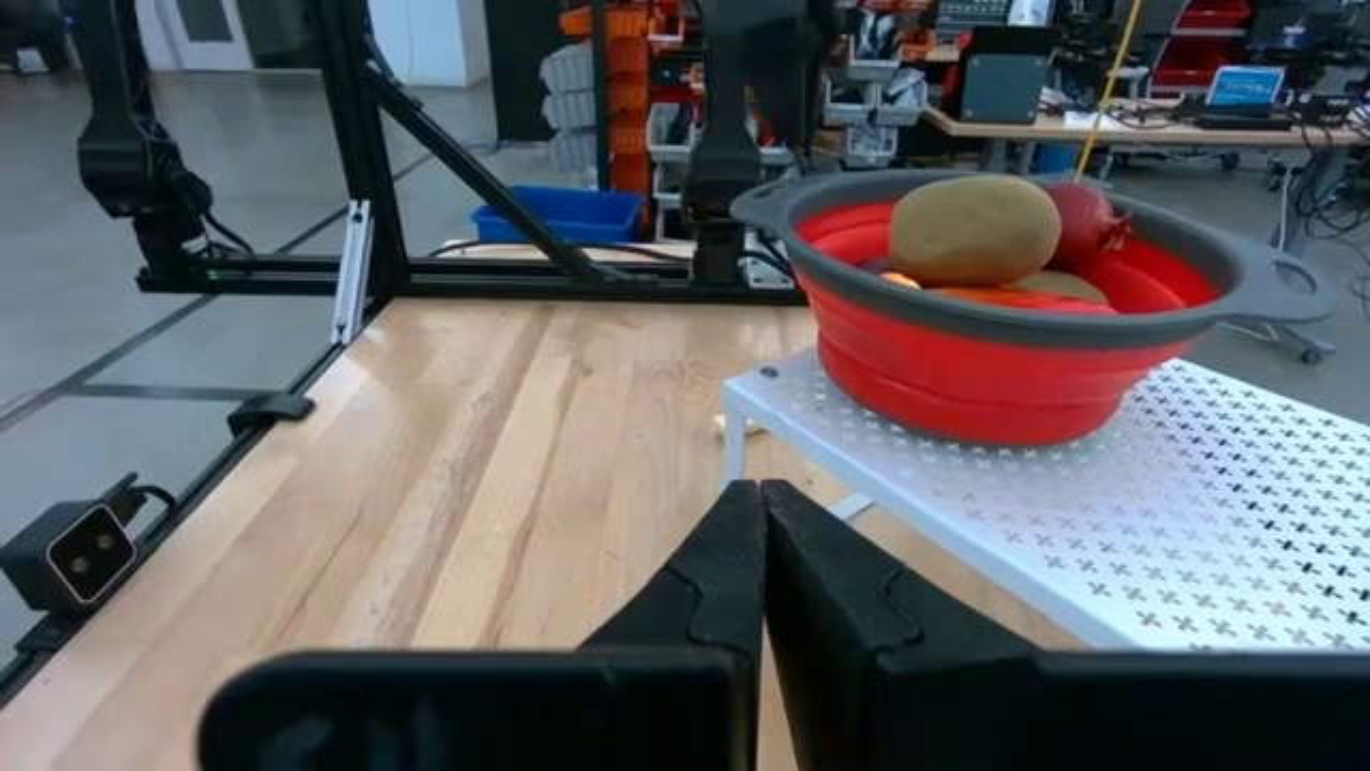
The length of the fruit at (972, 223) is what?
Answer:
7.0 cm
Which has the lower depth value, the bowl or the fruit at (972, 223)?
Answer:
the bowl
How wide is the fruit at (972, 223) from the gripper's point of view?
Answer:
4.7 cm
